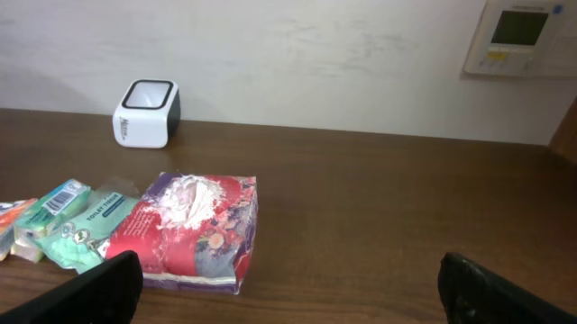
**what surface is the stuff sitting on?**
It's sitting on a dark brown, wood-look tabletop against a white wall.

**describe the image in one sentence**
A wrist or gripper camera view of a brown table with a red floral package, some green and other small packages at the left, a white box-shaped device with a dark-framed top near the wall, and a wall-mounted unit with a small screen at the upper right, with two dark gripper fingers at the bottom corners.

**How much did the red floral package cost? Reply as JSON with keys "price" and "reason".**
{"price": null, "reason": "can't tell the price from the photo"}

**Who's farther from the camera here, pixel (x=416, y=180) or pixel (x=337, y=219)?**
Pixel (x=416, y=180).

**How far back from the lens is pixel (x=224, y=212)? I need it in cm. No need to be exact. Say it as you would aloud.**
Twenty-eight centimetres.

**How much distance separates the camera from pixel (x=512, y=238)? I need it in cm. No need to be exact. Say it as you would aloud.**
Thirty-seven centimetres.

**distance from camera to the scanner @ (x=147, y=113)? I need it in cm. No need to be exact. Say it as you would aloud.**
Forty-nine centimetres.

